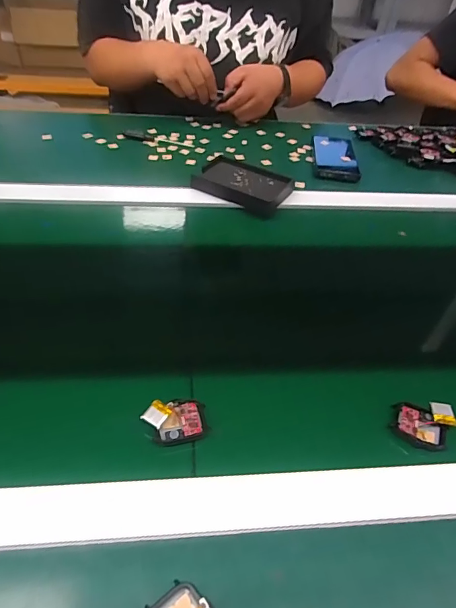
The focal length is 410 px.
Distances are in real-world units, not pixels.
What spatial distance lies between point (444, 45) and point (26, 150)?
43.52 inches

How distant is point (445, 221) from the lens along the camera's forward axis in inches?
23.77

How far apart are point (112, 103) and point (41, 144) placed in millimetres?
377

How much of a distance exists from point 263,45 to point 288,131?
19.6cm

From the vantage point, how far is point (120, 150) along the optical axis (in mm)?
727

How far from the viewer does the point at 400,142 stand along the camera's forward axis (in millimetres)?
801

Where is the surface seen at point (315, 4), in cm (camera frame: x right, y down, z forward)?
(18.8, -64.3, 89.0)

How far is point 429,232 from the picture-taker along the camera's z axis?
0.61 meters

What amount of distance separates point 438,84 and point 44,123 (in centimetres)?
96.2

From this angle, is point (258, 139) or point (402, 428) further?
point (258, 139)

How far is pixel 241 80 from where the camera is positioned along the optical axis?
80.7 centimetres

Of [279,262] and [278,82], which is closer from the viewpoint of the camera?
[279,262]

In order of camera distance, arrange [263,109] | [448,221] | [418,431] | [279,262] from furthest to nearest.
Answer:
[263,109]
[279,262]
[448,221]
[418,431]

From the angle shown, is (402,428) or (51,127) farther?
(51,127)

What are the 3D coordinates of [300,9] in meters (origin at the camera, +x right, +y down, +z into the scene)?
(0.153, -0.624, 0.877)

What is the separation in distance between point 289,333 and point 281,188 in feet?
0.83

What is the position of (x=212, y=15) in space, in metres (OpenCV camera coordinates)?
(-0.032, -0.580, 0.832)

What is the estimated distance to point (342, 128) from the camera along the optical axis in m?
0.91

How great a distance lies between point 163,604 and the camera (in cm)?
26.4

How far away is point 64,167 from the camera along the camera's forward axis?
687 mm

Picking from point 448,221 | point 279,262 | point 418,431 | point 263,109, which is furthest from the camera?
point 263,109

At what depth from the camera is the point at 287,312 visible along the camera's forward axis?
2.454 ft

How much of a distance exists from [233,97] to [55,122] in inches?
13.46
